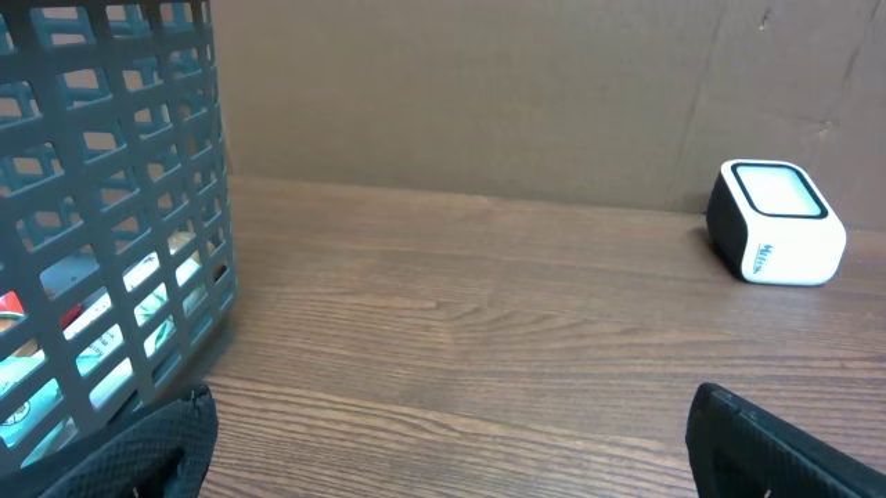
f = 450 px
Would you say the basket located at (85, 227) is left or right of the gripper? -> left
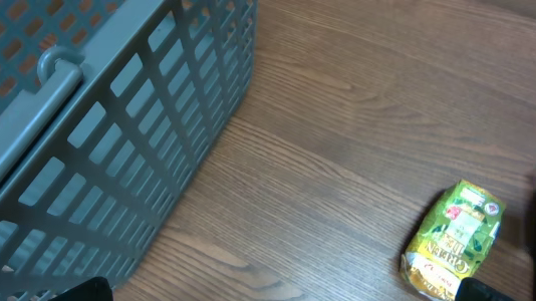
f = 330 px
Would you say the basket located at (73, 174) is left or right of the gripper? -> left
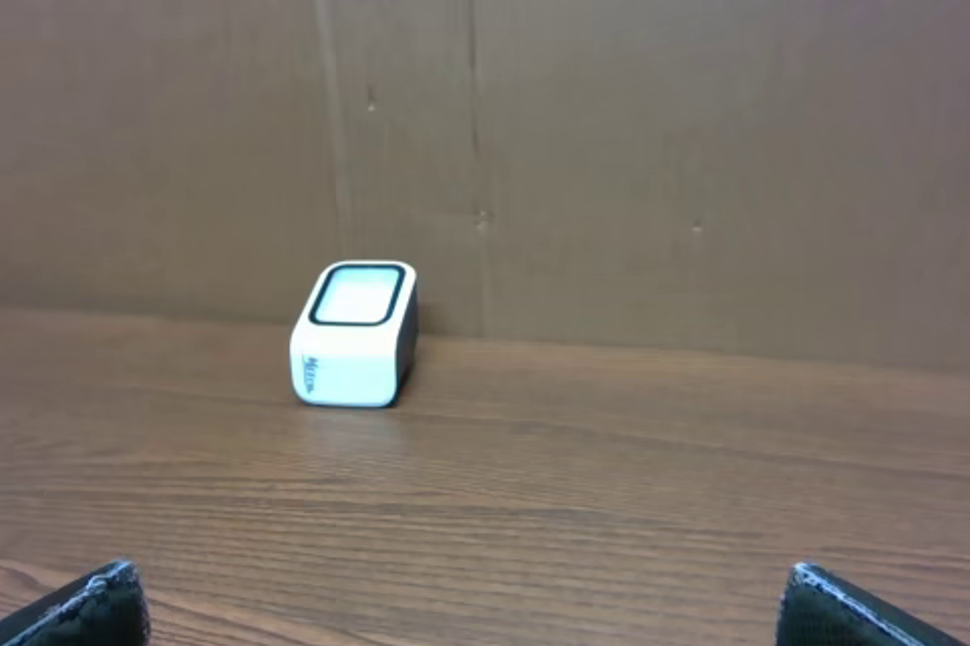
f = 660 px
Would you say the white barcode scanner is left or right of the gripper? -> left
